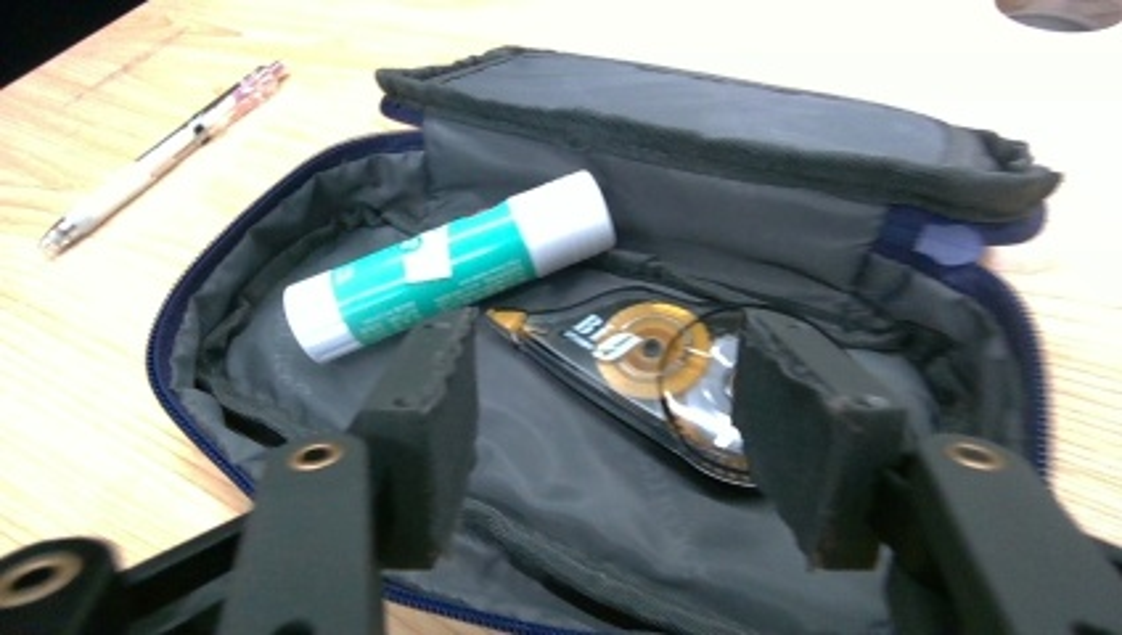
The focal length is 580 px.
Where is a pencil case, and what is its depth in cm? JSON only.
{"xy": [808, 202], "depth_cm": 14.8}
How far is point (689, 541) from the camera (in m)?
0.133
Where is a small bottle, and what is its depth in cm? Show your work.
Pixel: (504, 244)
Opposite edges: (291, 330), (603, 205)
Span in the image = √((603 − 291)² + (330 − 205)²) = 336 px
True span ≈ 9.5 cm
Depth = focal length × true span ÷ span in the image = 580 × 9.5 ÷ 336 = 16.4 cm
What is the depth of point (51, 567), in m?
0.054
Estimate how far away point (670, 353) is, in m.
0.153
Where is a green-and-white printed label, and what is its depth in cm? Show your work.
Pixel: (464, 260)
Opposite edges: (339, 311), (519, 239)
Span in the image = √((519 − 339)² + (311 − 239)²) = 194 px
True span ≈ 5.5 cm
Depth = focal length × true span ÷ span in the image = 580 × 5.5 ÷ 194 = 16.4 cm
